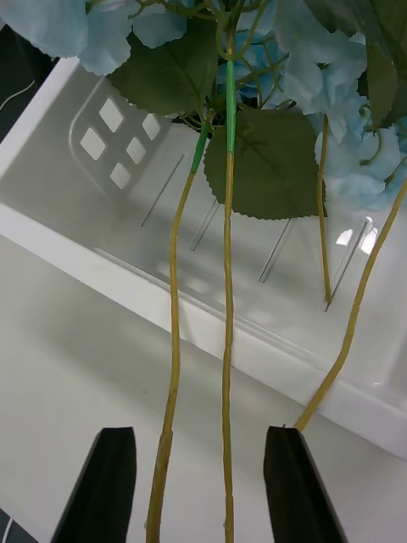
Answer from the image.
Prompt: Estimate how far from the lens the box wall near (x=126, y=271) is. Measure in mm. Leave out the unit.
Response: 152

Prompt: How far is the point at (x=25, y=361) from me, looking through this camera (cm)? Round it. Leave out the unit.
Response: 28

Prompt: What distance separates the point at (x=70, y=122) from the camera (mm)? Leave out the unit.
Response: 217

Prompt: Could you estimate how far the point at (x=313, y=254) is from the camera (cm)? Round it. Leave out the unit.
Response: 25

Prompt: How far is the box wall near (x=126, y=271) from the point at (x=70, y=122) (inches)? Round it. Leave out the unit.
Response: 5

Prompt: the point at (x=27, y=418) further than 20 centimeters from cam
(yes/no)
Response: yes

